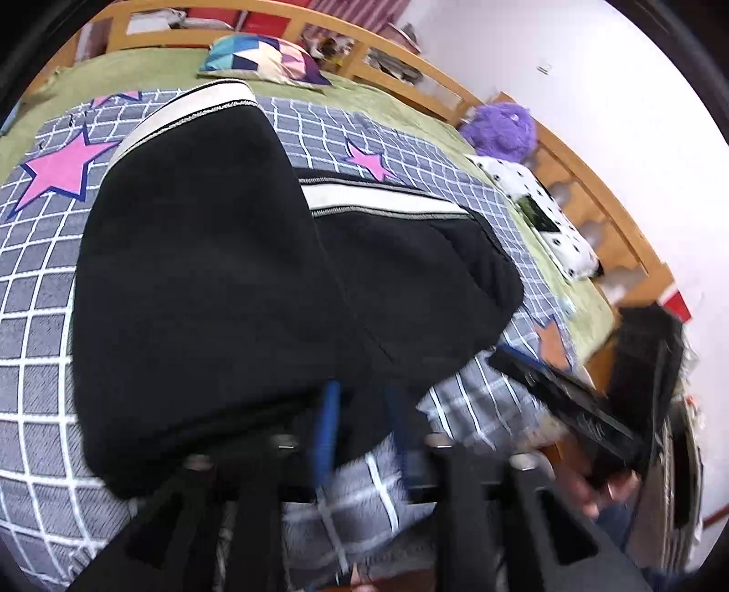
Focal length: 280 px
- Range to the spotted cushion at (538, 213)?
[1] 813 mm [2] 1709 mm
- [1] 813 mm
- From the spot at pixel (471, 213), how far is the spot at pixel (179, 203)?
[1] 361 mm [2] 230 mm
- [1] 361 mm
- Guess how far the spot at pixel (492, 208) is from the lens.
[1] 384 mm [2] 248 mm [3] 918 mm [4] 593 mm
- [4] 593 mm
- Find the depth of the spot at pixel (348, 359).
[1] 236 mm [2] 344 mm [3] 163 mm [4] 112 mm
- [3] 163 mm
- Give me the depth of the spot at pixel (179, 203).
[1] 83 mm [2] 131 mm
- [2] 131 mm
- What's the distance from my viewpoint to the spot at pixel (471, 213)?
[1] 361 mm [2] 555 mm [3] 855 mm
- [1] 361 mm
